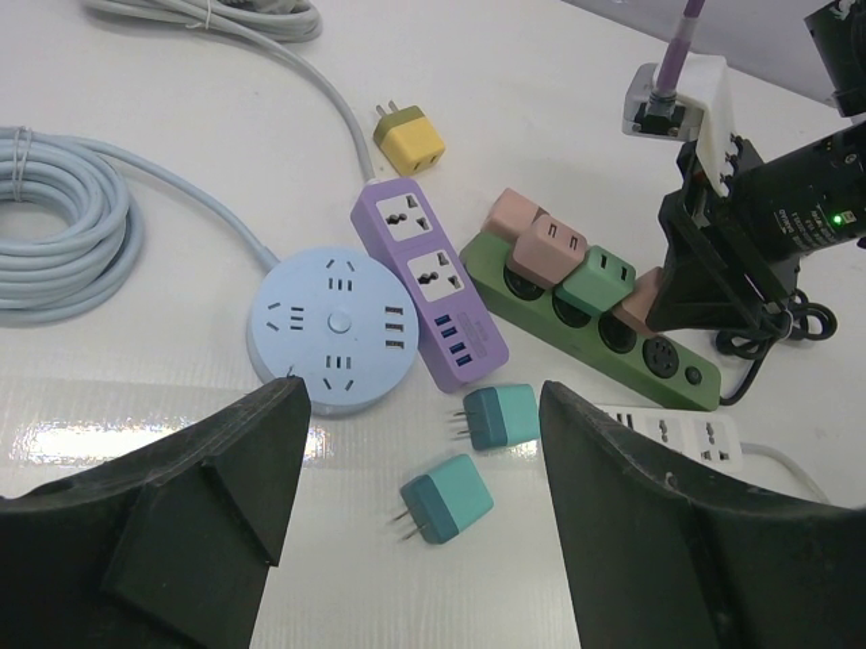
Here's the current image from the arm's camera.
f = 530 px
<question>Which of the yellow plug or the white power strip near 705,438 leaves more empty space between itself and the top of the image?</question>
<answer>the white power strip</answer>
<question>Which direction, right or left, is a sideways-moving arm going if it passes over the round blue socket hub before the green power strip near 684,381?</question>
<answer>right</answer>
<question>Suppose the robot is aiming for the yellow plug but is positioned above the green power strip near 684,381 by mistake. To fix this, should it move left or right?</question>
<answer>left</answer>
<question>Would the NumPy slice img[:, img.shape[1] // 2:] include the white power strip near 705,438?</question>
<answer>yes</answer>
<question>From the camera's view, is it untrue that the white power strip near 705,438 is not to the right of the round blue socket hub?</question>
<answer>yes</answer>
